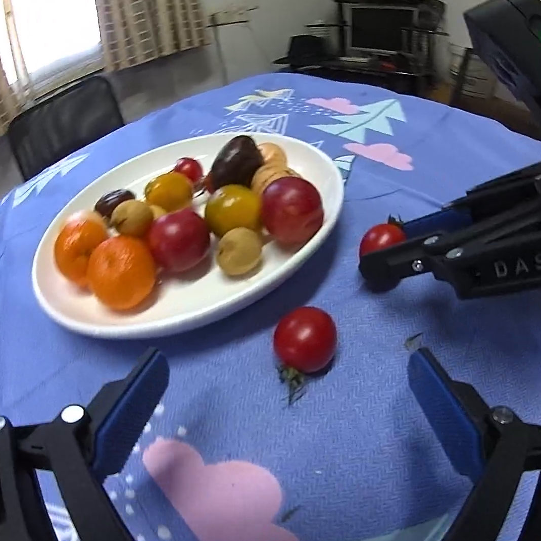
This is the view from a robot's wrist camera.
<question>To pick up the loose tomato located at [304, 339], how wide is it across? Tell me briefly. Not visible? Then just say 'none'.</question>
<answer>My estimate is 1.2 inches.</answer>
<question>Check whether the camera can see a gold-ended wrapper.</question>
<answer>No.</answer>
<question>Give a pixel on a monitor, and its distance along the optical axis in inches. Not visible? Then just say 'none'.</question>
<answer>[381, 36], 50.4 inches</answer>
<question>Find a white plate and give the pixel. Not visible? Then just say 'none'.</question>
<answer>[165, 328]</answer>
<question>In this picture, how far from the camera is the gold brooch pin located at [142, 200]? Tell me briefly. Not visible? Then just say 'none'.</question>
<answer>none</answer>
